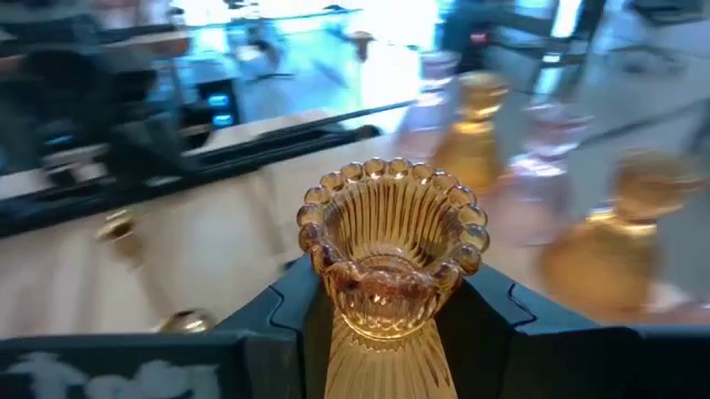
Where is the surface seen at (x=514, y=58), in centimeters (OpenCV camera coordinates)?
(141.6, -123.0, 315.3)

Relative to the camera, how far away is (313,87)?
3.28 meters

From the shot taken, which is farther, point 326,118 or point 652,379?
point 326,118

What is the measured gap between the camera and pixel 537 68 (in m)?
3.01

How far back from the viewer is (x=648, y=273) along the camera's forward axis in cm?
20.8

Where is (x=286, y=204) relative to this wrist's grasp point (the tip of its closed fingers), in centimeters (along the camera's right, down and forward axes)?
(-11.1, -0.8, 43.3)

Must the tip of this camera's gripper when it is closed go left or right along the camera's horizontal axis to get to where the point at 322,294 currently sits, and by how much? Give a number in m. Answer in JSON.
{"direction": "left", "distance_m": 0.017}

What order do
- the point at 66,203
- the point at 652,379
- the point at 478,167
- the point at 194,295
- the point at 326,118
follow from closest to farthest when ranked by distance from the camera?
1. the point at 652,379
2. the point at 478,167
3. the point at 194,295
4. the point at 66,203
5. the point at 326,118

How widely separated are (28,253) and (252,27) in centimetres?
323.6

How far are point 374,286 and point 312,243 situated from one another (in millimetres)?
16

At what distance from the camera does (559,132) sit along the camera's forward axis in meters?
0.23

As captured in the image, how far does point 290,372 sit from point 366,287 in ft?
0.07

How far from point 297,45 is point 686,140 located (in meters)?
3.55

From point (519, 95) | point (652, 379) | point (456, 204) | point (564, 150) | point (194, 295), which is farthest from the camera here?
point (519, 95)

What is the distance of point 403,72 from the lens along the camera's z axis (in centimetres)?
348.2

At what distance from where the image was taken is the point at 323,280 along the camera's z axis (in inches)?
3.09

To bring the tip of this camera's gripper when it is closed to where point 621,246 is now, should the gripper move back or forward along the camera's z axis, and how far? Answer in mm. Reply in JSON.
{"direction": "forward", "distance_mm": 98}

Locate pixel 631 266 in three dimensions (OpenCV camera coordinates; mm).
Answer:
(162, 40, 207)

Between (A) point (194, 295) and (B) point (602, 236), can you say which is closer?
(B) point (602, 236)

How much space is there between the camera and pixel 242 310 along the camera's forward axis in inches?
2.56

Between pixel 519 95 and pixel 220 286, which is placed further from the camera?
pixel 519 95

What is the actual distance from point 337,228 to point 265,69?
3.60 meters

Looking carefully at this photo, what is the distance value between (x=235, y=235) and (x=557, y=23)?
10.657ft

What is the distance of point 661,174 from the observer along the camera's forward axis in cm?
18.2

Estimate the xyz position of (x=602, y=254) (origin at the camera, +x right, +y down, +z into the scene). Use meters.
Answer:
(0.149, 0.034, 0.212)

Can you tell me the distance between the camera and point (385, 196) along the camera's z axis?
0.298 feet

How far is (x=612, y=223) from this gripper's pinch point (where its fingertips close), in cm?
17.3
